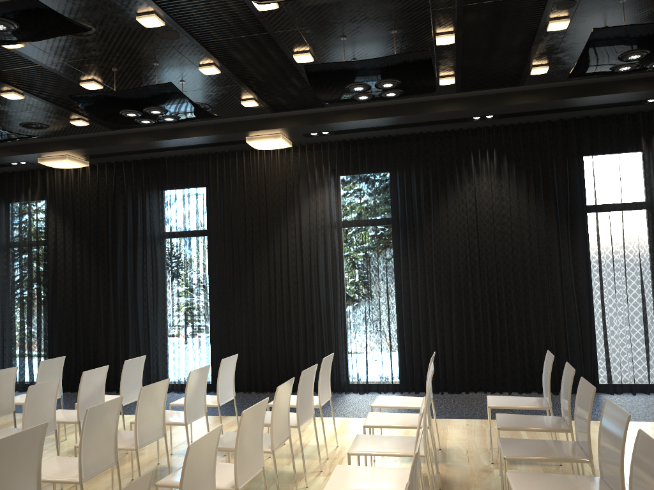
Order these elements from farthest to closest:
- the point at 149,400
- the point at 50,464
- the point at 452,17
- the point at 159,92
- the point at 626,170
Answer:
the point at 626,170
the point at 159,92
the point at 452,17
the point at 149,400
the point at 50,464

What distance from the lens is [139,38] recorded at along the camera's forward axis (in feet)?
15.8

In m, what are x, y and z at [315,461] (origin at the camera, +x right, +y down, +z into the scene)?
(-0.10, 1.87, 4.88)

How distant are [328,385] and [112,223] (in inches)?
189

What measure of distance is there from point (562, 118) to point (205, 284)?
5320mm

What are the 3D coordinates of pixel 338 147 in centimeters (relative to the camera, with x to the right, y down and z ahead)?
(15, -135, 782)

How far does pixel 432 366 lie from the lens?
14.5 ft

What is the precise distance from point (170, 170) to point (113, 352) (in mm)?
2835

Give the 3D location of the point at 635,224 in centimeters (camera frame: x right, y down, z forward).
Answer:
(376, -25, 691)

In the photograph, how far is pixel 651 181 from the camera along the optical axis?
7.00m

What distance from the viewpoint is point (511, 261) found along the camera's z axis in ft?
23.6

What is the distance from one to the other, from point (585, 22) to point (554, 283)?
11.2 feet

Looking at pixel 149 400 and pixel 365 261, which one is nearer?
pixel 149 400

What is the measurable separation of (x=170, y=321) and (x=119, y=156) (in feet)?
8.42

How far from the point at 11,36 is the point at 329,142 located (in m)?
4.59

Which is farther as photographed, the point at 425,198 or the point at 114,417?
the point at 425,198

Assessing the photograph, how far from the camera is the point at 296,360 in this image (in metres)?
7.80

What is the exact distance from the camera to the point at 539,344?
7.19 m

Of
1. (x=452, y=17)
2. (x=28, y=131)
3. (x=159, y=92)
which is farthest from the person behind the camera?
(x=28, y=131)

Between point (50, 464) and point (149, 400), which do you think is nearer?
point (50, 464)

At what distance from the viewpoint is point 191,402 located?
4.65 metres

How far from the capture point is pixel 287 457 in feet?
16.5

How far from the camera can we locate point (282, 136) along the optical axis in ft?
24.7
